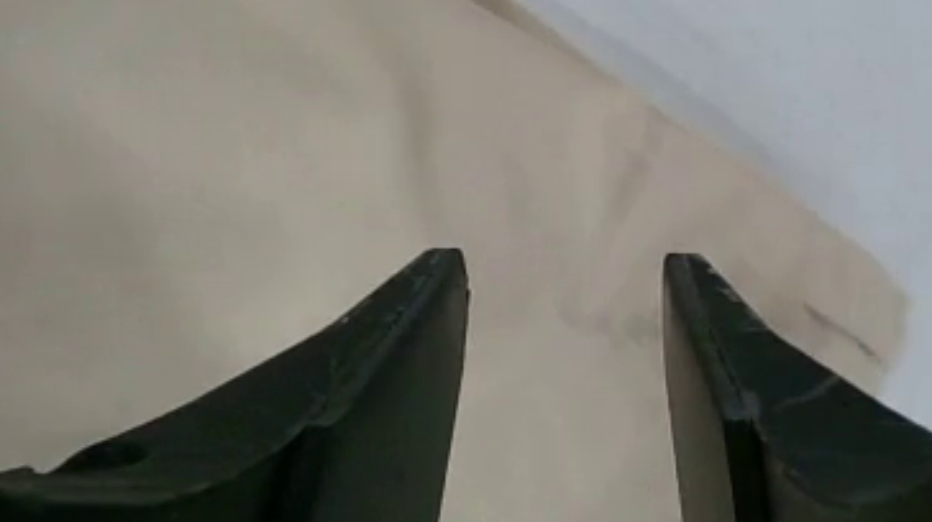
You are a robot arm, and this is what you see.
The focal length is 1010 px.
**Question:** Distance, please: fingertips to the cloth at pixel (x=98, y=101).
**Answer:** Right now, the cloth at pixel (x=98, y=101) is 5.9in from the gripper tips.

